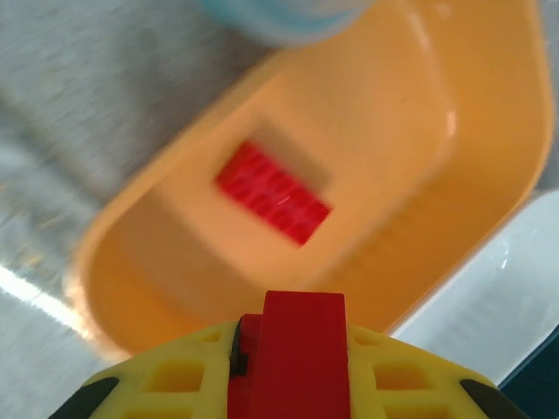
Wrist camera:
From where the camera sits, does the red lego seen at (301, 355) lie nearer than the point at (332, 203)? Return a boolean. true
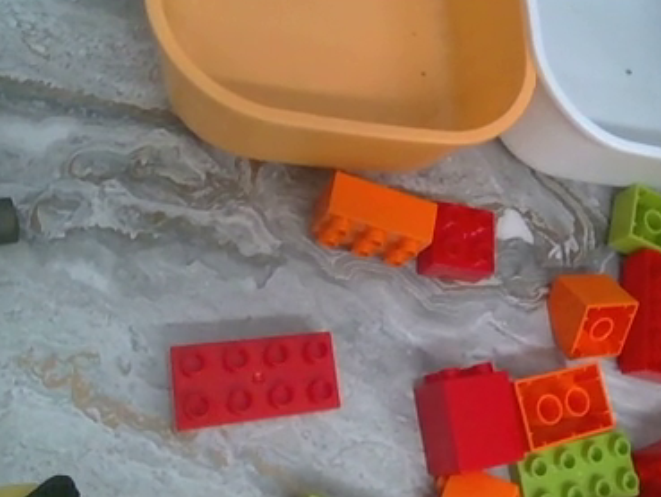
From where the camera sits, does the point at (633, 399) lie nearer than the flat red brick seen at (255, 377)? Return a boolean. false
